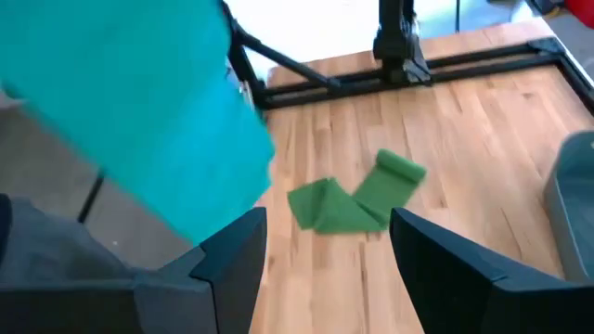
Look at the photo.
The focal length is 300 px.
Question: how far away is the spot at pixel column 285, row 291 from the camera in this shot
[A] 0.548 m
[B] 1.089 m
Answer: [A] 0.548 m

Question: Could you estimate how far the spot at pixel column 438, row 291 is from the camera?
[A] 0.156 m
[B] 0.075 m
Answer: [B] 0.075 m

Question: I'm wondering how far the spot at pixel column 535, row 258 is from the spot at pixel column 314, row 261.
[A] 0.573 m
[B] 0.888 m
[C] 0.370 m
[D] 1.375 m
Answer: [C] 0.370 m

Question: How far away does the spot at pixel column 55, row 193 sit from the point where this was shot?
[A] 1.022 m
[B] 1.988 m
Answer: [B] 1.988 m

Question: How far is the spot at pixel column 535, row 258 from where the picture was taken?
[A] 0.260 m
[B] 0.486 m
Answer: [B] 0.486 m

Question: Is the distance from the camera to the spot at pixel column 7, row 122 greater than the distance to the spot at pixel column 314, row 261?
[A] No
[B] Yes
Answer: [B] Yes

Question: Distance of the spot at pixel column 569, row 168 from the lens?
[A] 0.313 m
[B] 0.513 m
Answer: [B] 0.513 m

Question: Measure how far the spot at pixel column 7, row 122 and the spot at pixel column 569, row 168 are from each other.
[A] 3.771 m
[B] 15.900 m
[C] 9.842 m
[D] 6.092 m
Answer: [A] 3.771 m

